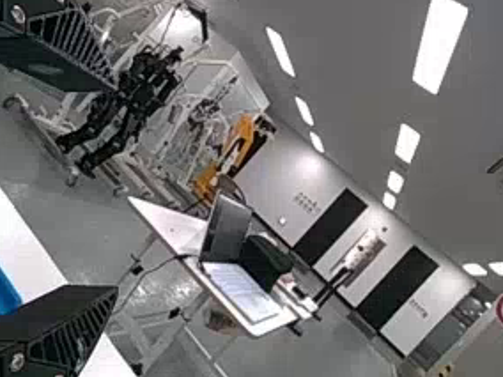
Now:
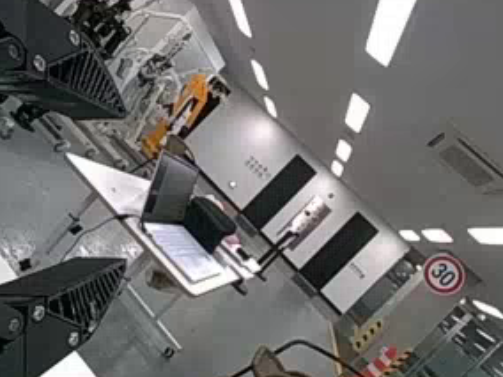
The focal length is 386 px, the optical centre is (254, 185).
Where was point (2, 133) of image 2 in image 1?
[68, 181]
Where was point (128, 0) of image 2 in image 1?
[178, 52]
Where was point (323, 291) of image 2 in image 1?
[382, 331]
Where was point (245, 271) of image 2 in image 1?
[302, 311]
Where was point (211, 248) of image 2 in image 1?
[268, 287]
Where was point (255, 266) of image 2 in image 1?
[312, 305]
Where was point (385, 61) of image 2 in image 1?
[434, 88]
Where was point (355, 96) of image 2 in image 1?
[404, 126]
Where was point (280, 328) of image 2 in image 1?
[342, 371]
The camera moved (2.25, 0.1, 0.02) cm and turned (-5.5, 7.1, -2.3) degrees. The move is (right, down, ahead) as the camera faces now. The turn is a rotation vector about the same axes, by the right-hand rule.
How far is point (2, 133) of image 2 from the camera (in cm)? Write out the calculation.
Match in image 1: (68, 181)
Lens distortion: small
Without the rotation = (68, 181) rotated by (5.5, -7.1, 2.3) degrees = (5, 133)
Disparity in x = 5 − 2 = 3 px, too small to triangulate
Estimated depth ≈ 271.3 cm
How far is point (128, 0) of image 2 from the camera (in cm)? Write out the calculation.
Match in image 1: (178, 52)
Lens distortion: small
Without the rotation = (178, 52) rotated by (5.5, -7.1, 2.3) degrees = (129, -1)
Disparity in x = 129 − 128 = 1 px, too small to triangulate
Estimated depth ≈ 308.3 cm
